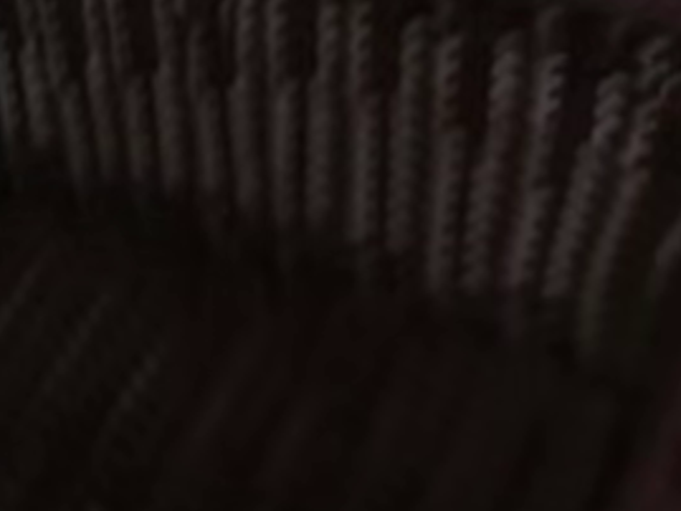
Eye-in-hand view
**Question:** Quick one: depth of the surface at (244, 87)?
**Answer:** I'd say 42.9 centimetres.

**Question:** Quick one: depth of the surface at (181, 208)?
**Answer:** I'd say 47.1 centimetres.

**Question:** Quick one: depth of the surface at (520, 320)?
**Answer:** I'd say 43.9 centimetres.

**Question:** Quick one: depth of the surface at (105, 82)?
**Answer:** I'd say 45.1 centimetres.

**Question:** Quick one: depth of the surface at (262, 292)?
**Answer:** I'd say 46.2 centimetres.

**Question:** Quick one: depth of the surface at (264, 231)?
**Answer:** I'd say 46.5 centimetres.

